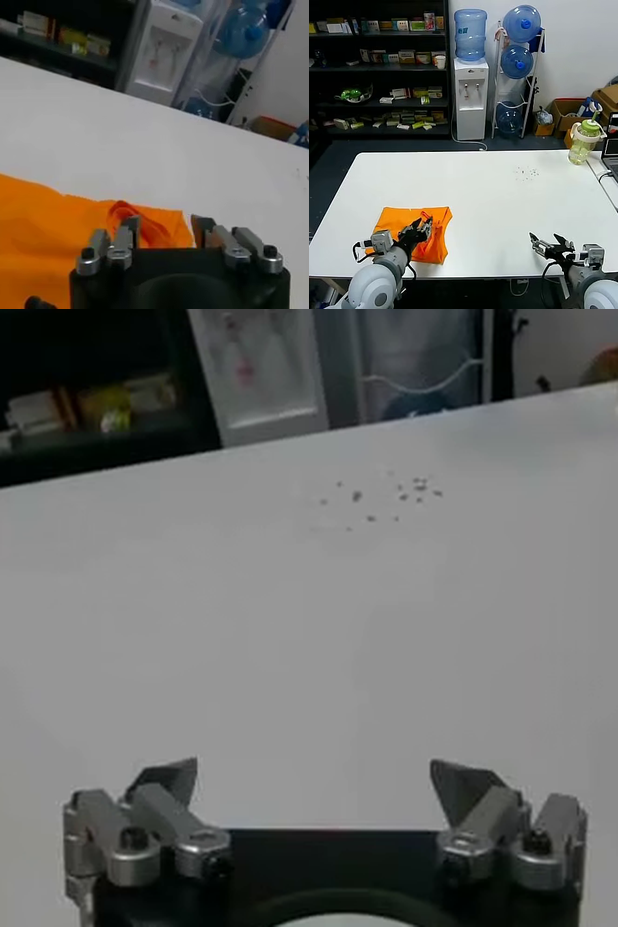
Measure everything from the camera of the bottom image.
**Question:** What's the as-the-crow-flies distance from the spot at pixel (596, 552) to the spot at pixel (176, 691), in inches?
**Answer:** 11.7 in.

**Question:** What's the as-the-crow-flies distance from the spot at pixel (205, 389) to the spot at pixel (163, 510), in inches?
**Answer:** 53.0 in.

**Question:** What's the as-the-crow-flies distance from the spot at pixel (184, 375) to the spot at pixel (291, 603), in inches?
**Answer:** 59.5 in.

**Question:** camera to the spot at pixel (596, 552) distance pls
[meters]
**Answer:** 0.428 m.

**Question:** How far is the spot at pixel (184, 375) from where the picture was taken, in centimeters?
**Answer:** 174.8 cm.

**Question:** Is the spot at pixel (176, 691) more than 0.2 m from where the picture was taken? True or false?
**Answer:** True.

